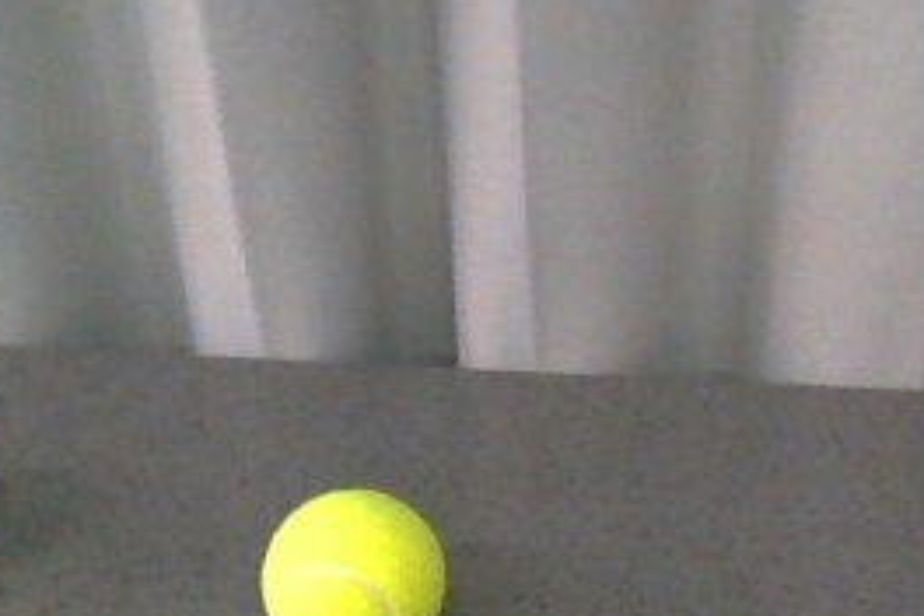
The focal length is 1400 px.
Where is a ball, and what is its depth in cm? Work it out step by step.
Position in the image: (351, 568)
Endpoints: (264, 581), (446, 581)
Apparent size = 446 - 264 = 182 px
True size ≈ 6.7 cm
Distance from the camera = focal length · true size / apparent size = 1400 · 6.7 / 182 = 51.5 cm
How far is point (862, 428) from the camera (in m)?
0.69
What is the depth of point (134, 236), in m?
0.74
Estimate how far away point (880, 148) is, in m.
0.67
